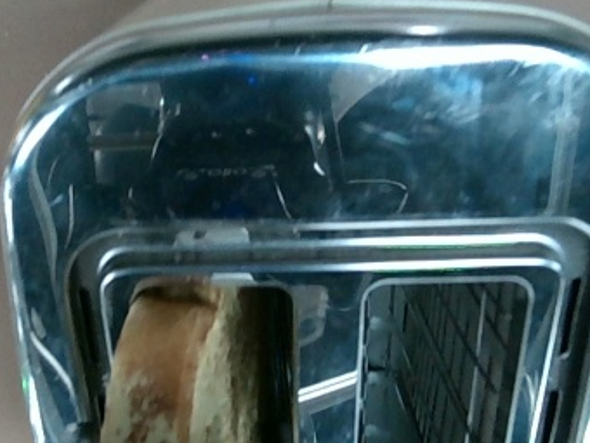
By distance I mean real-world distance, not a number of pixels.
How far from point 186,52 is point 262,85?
0.016 meters

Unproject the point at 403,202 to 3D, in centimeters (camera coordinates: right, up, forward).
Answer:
(2.1, 0.4, 13.8)

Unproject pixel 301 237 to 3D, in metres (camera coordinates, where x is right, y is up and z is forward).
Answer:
(0.001, -0.003, 0.140)

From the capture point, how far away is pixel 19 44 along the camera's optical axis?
0.297 metres

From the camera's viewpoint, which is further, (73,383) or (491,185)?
(73,383)

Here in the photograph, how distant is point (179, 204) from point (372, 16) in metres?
0.053

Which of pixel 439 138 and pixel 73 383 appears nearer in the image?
pixel 439 138

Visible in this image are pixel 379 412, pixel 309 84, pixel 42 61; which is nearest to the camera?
pixel 309 84

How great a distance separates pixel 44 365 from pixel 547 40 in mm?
131

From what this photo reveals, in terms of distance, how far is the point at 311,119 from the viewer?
0.131m

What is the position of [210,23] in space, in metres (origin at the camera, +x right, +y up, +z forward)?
(-0.017, 0.039, 0.131)

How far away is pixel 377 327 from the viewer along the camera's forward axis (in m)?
0.265

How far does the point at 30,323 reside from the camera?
15.3 centimetres

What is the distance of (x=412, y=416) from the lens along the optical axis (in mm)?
268

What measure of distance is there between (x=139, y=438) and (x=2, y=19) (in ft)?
0.766

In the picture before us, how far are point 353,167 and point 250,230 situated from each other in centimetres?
2.4

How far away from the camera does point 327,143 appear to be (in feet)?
0.436

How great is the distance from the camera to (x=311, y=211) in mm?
138

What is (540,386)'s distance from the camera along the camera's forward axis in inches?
6.48

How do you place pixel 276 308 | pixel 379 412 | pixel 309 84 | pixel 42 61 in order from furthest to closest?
pixel 42 61 → pixel 379 412 → pixel 276 308 → pixel 309 84

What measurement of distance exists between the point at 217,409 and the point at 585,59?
0.103 m

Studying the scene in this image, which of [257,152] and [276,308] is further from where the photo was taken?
[276,308]

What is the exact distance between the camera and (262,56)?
128 mm
